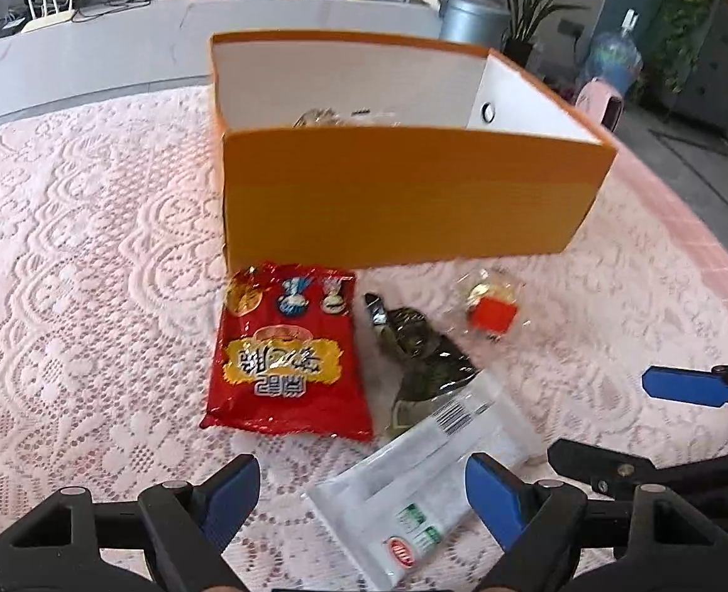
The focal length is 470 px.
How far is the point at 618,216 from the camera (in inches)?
18.85

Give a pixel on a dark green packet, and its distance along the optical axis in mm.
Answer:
(424, 353), 266 mm

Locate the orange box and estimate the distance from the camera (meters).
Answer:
(410,206), 0.309 meters

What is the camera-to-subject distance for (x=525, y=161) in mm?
306

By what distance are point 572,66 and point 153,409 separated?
8.909 feet

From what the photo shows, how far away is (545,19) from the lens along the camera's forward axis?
6.496 ft

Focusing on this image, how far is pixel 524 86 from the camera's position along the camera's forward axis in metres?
0.413

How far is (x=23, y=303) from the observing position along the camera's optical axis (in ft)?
0.907

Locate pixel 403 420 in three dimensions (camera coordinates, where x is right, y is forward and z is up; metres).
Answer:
(0.022, 0.250, -0.068)

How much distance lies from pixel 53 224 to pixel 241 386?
0.809ft

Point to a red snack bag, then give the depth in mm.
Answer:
[289,353], 254 mm

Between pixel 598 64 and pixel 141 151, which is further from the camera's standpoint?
pixel 598 64

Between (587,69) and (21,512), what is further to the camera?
(587,69)

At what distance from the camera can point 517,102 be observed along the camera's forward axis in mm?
428

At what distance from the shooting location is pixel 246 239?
289 mm

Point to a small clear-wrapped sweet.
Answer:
(489, 304)

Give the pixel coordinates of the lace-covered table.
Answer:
(46, 284)

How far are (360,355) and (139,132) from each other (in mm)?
355

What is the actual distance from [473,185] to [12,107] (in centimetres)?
179.0

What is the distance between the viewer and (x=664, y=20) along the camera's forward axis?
191.6 cm

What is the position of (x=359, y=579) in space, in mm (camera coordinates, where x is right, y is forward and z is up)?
(-2, 199, -137)

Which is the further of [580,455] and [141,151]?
[141,151]

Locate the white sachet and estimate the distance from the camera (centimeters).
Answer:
[424,484], 22.8 centimeters
